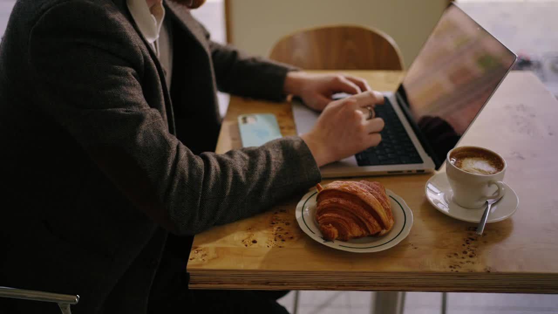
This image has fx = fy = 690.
In the actual world, the white plate at (362, 242) is how far from the coffee cup at (474, 175)? Roughly is fine.
Just about 20 centimetres.
What distance separates the white saucer at (458, 212) from the laptop keyboard at (390, 142)? Roughly is fine.
About 26 centimetres, straight-line.
How far apart, point to point, are the croissant at (353, 210) and pixel (23, 228)? Roughly is fine.
Around 56 centimetres.
